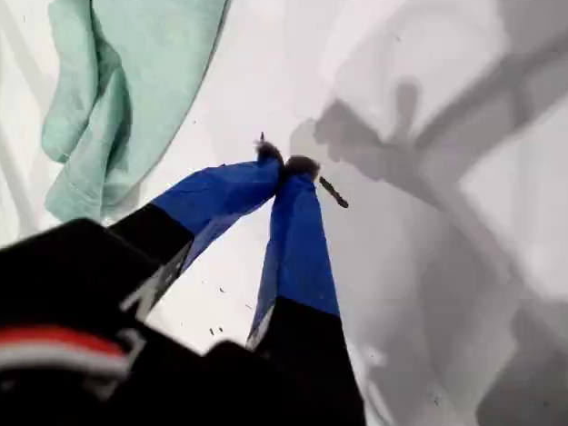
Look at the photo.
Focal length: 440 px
I need to know: is point <296, 94> nearer the camera than point <414, 81> is? (Y/N) Answer: N
Say the depth of point <443, 251>. Answer: 147mm
How far do you reckon point <443, 251> is from point <496, 300>? Answer: 21mm
What is the distance between point <437, 263> and point <452, 401>, measured point to point? Answer: 50mm
Using depth, how far is point <414, 81> from point <450, 135>? Answer: 20mm
Which is closest to the camera between point <450, 135> and point <452, 401>? Answer: Point <450, 135>
Tell me how far into the scene point <437, 263> sits, measured from the camera. Answer: 149mm
